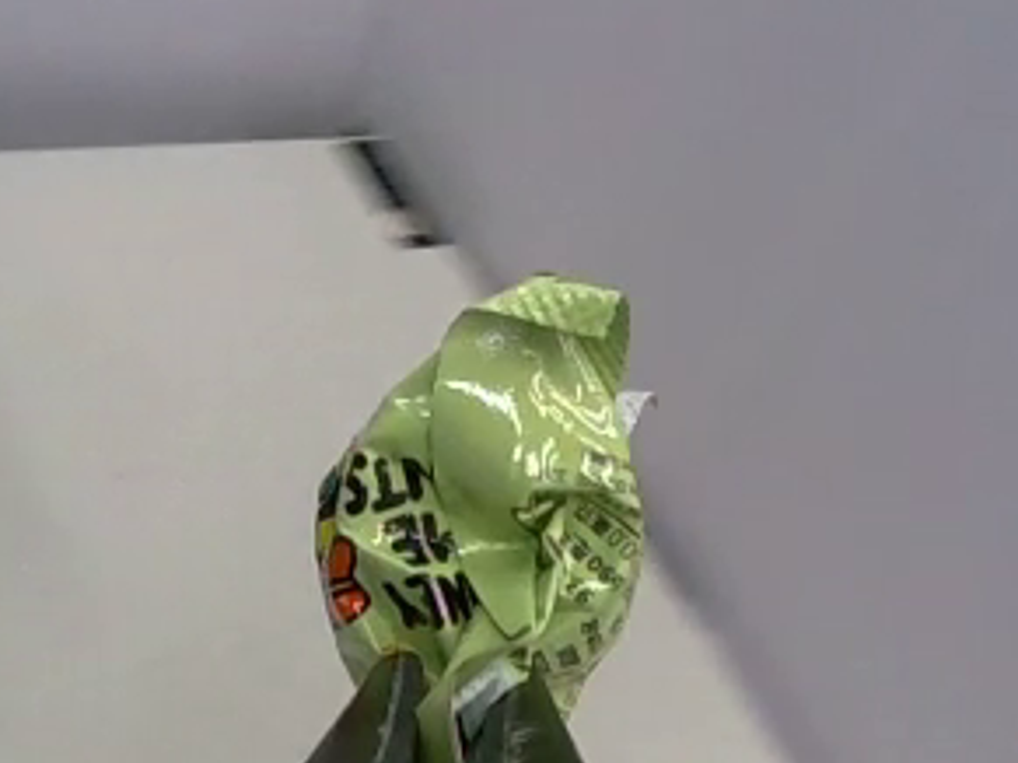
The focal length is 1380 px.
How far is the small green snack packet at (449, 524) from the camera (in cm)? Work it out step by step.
True size ≈ 3.5 cm
Opposite edges: (346, 450), (610, 640)
Size in the image = √((610 - 346)² + (640 - 450)²) = 325 px
Distance = focal length × true size / size in the image = 1380 × 3.5 / 325 = 14.9 cm
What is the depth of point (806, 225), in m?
0.715
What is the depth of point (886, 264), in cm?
67.9
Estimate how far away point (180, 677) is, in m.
0.679
